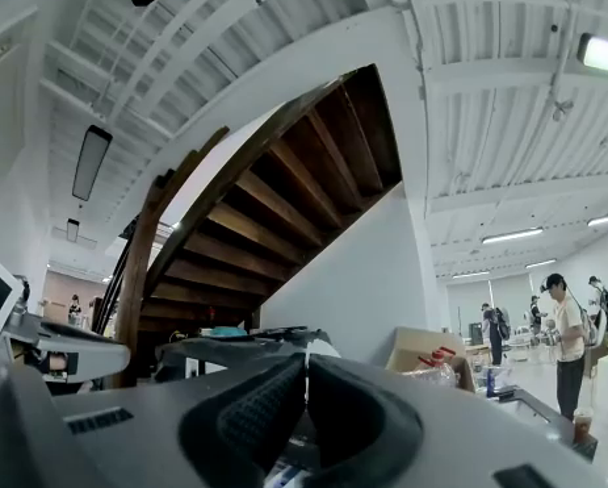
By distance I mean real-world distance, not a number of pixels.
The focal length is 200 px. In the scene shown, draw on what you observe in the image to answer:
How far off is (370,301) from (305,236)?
2.750 feet

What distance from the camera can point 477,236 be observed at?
300.7cm

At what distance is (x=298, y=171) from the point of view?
4.218 ft

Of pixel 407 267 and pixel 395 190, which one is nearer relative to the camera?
pixel 407 267

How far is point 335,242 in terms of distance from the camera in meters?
1.998

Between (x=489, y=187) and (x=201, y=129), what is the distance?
3088mm

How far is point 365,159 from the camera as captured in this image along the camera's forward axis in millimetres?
1484

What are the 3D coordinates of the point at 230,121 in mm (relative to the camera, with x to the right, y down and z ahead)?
(-467, -781, 1129)

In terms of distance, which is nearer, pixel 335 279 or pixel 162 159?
pixel 162 159

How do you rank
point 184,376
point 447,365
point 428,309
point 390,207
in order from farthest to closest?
1. point 390,207
2. point 428,309
3. point 447,365
4. point 184,376

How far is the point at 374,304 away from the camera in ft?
5.434

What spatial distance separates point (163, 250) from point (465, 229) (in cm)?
413.4

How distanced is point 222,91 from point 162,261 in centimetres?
112.6

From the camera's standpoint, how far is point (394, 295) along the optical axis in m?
1.613

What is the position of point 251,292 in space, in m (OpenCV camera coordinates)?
(-0.532, 0.486, 1.925)

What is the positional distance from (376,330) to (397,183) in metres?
1.427

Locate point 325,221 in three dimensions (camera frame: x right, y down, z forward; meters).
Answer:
(0.195, -0.210, 1.842)

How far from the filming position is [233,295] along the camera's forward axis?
195.7cm

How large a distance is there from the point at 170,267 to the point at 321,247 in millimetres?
1352

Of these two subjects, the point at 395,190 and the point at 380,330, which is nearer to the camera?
the point at 380,330

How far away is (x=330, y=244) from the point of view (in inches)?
78.75

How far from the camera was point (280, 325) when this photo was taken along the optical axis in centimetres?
201.1

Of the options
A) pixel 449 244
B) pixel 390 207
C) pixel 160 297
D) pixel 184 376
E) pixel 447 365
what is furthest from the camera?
pixel 449 244
